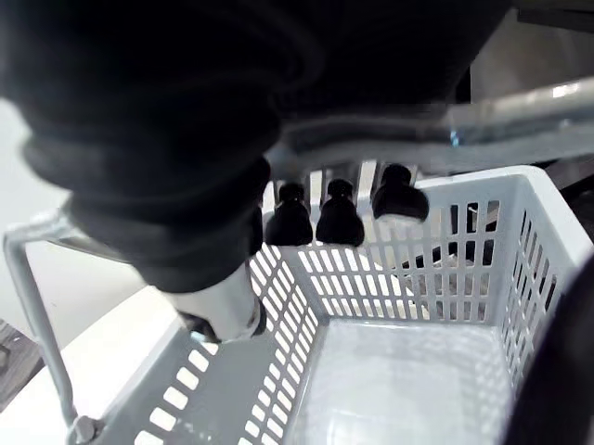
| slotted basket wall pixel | x=437, y=270 |
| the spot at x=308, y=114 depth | 8.2 centimeters |
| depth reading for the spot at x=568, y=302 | 17.4 centimeters |
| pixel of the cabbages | cabbages not visible |
